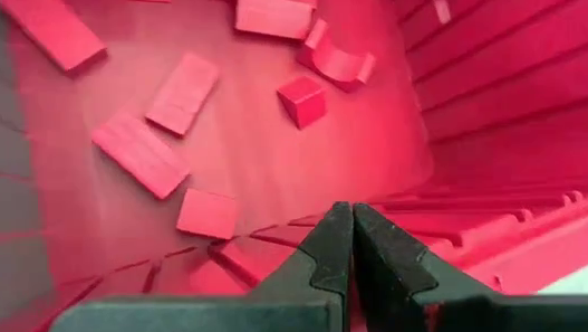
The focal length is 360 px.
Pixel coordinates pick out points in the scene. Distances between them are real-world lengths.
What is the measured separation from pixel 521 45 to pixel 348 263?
21.2 centimetres

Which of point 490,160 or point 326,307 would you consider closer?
point 326,307

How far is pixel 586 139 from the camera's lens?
7.42 inches

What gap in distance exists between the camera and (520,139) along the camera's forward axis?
22.3cm

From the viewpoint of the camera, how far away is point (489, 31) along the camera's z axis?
224 millimetres

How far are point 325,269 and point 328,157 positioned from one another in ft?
0.61

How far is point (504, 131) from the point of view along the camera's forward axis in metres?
0.23

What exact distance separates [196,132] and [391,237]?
17.0cm

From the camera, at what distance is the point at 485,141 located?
0.789 feet

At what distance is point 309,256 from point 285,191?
163 mm

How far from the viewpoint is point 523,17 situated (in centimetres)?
20.5

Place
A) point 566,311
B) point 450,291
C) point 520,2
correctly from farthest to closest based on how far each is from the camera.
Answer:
point 520,2
point 450,291
point 566,311

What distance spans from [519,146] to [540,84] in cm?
4.2

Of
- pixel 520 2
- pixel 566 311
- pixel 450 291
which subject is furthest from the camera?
pixel 520 2

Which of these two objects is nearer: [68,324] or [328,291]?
[68,324]

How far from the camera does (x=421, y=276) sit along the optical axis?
0.204 feet

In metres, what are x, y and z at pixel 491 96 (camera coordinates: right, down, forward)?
(0.133, -0.046, 0.232)

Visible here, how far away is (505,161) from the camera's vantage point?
0.767ft

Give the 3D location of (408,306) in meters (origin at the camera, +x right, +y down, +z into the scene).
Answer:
(0.018, 0.022, 0.057)

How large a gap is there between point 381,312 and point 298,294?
0.084 feet

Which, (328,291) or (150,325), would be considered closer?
(150,325)

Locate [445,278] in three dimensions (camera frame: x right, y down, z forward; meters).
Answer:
(0.026, 0.019, 0.061)

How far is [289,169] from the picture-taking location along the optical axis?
0.24m
